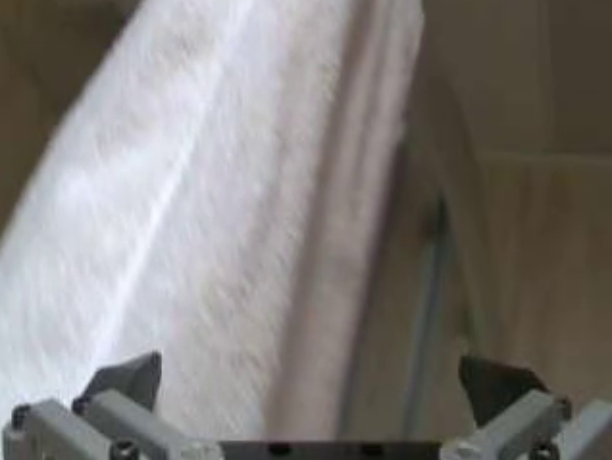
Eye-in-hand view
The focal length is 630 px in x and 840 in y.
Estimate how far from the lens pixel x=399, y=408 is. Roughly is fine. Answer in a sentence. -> Seen from the camera, pixel x=399, y=408 lies at a depth of 0.57 m.
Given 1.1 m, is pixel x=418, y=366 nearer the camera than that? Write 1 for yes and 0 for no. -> 1
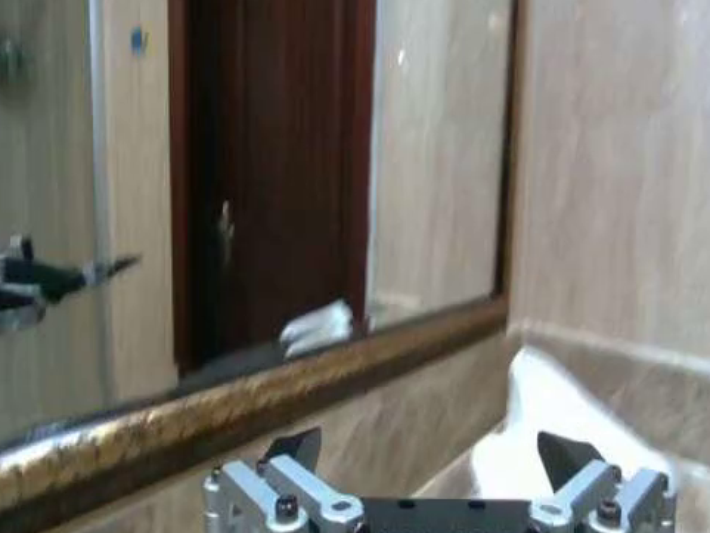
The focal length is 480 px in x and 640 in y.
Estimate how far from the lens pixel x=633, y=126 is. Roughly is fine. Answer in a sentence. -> Seen from the camera, pixel x=633, y=126 lies at a depth of 0.70 m.
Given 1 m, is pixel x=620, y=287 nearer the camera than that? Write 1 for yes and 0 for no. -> 1
